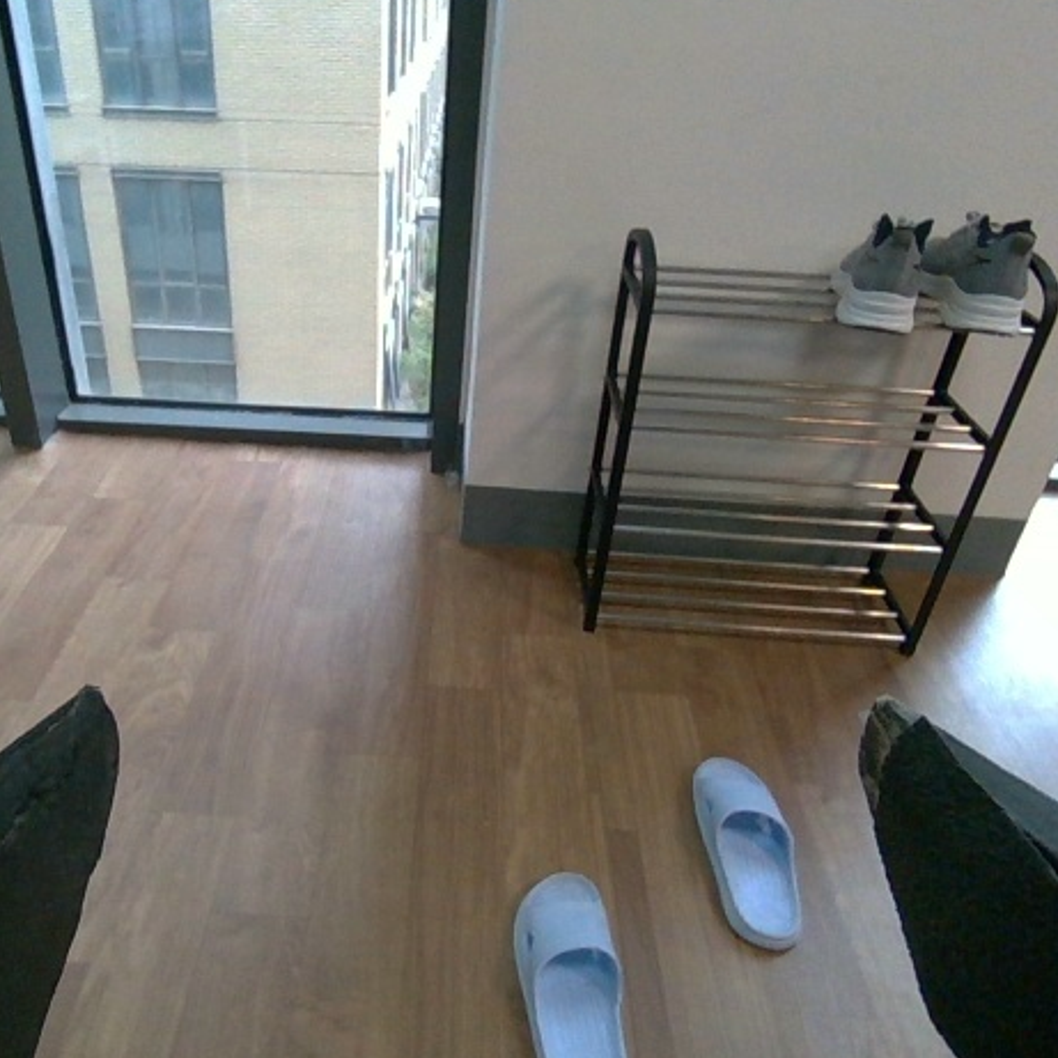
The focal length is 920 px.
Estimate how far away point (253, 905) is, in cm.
90.2
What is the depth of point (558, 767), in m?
1.050
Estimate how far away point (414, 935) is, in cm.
87.8
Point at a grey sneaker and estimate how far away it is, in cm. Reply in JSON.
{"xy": [875, 281], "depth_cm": 101.6}
